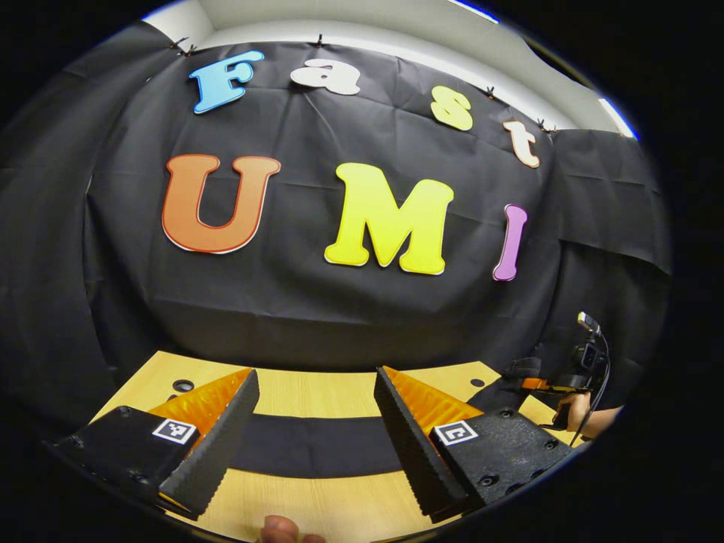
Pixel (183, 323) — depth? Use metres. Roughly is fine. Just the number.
0.49
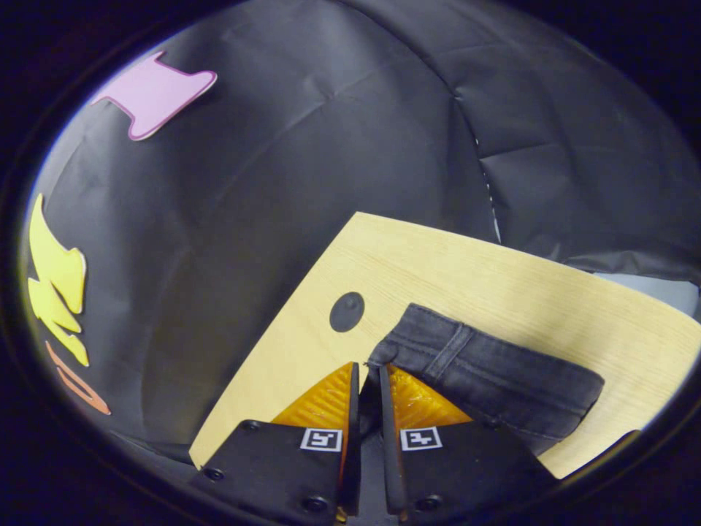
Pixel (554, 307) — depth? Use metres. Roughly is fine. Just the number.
0.11
